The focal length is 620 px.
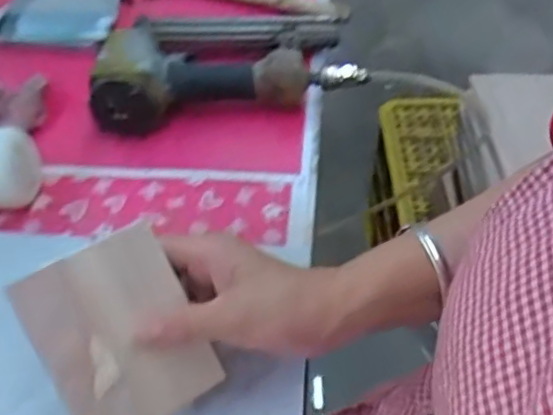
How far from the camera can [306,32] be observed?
649 mm

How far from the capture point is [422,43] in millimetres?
2111

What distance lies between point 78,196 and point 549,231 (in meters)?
0.42

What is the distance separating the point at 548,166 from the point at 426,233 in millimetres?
161

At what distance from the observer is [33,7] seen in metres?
0.71

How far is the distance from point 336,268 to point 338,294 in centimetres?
2.0

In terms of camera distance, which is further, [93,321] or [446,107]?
[446,107]

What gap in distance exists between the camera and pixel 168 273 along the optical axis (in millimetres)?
371

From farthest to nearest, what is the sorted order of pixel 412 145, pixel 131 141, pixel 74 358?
pixel 412 145 > pixel 131 141 > pixel 74 358

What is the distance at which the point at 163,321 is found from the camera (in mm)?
360

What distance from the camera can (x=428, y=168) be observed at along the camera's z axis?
109.3 centimetres

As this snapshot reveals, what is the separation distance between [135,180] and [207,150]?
7.9 centimetres

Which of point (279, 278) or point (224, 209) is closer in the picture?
point (279, 278)

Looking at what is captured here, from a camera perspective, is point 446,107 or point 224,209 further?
point 446,107

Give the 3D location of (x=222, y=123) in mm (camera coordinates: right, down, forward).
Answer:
(-50, -79, 588)

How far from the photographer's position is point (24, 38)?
711mm

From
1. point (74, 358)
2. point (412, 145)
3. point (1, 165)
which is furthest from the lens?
point (412, 145)

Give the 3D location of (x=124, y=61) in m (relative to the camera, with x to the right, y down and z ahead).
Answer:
(-0.134, -0.129, 0.558)

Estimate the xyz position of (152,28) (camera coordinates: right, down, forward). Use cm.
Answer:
(-12.7, -18.4, 64.8)

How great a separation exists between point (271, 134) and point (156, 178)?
12.1 centimetres

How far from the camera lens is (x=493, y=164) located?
75.8 cm

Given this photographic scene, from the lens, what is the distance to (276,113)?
0.59 meters

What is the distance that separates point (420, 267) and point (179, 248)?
14.9 centimetres
